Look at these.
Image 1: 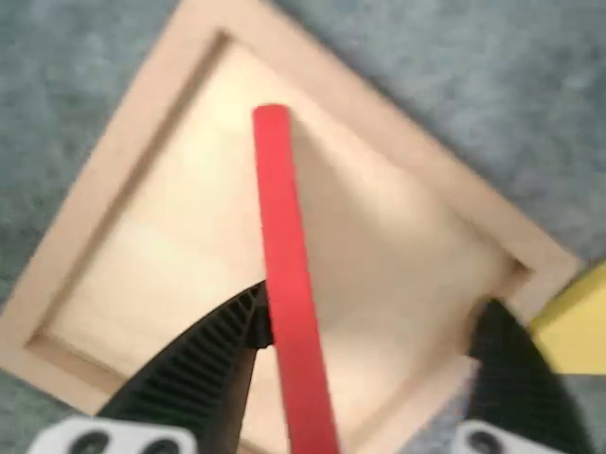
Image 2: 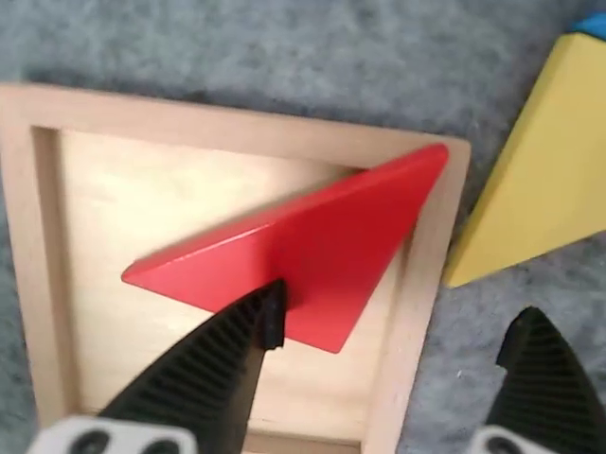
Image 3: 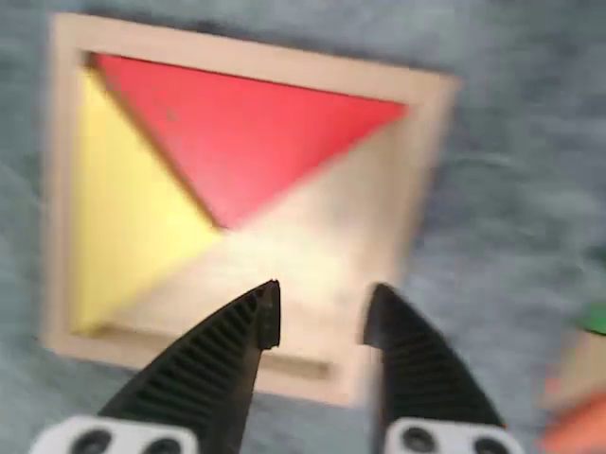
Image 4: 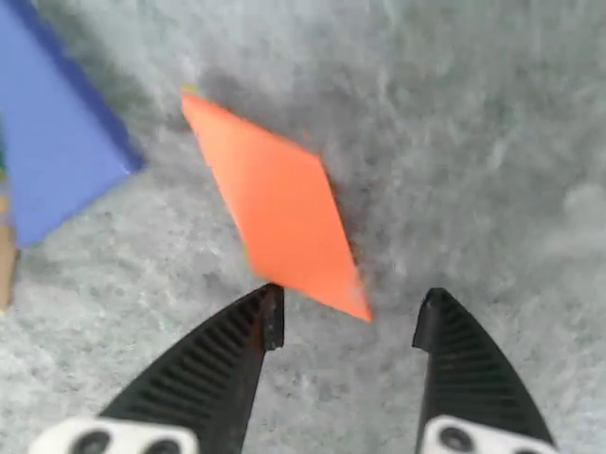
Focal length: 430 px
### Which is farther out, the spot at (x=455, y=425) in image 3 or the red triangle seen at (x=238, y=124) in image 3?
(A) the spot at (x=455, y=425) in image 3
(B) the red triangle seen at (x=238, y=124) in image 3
(B)

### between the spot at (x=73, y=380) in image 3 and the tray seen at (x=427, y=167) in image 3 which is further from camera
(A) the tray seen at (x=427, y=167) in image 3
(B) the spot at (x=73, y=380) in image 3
(B)

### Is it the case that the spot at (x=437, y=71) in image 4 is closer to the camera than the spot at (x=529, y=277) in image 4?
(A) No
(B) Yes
(B)

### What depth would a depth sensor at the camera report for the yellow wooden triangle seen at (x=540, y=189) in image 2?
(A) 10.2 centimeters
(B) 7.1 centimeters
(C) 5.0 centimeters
(A)

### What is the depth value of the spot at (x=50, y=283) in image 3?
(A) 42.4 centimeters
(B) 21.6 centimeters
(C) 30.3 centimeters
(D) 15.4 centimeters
(D)

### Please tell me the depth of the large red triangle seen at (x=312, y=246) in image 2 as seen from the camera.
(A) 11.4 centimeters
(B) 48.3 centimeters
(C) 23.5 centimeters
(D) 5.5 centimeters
(A)

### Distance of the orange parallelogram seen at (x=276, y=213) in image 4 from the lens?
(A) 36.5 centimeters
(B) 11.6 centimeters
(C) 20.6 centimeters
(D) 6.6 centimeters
(B)

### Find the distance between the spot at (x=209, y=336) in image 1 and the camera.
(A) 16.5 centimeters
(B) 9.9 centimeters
(B)

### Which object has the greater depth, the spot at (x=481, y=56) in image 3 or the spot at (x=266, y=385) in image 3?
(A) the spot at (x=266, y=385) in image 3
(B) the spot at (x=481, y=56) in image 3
(A)

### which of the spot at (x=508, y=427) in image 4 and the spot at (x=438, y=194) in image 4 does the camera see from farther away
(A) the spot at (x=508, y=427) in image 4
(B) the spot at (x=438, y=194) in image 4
(B)

